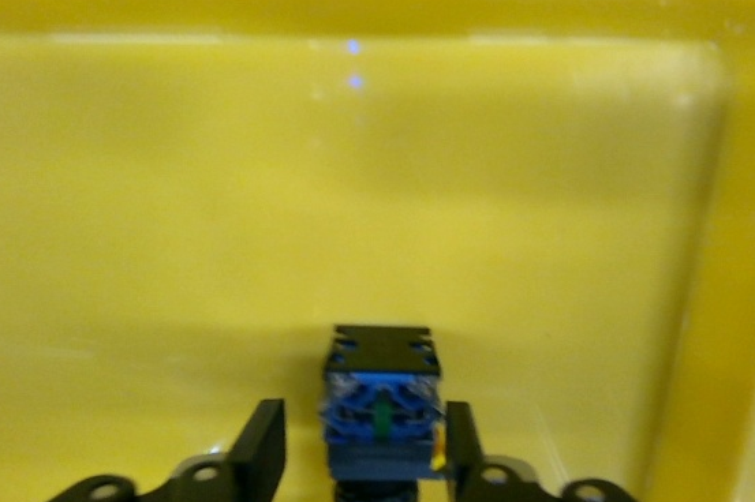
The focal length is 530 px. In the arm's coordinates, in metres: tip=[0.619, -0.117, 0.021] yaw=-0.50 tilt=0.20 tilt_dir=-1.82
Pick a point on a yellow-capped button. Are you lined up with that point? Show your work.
Yellow-capped button: at (378, 416)
Spot straight below the gripper: (367, 430)
Offset right in the picture ≈ 0.003 m
Offset up in the picture ≈ 0.009 m
Picture right, in the arm's axes = (cos(yaw), sin(yaw)) = (cos(-0.50), sin(-0.50)) = (0.878, -0.479)
Picture up, in the arm's axes = (-sin(yaw), cos(yaw)) = (0.479, 0.878)
Move = offset right · picture right + offset up · picture up = 0.003 · (0.878, -0.479) + 0.009 · (0.479, 0.878) = (0.007, 0.006) m
Target = tip + move = (0.619, -0.117) + (0.007, 0.006) = (0.626, -0.111) m
Distance to move = √(0.007² + 0.006²) = 0.009 m
Lined up (within 0.02 m)? 0.009 < 0.02, so yes
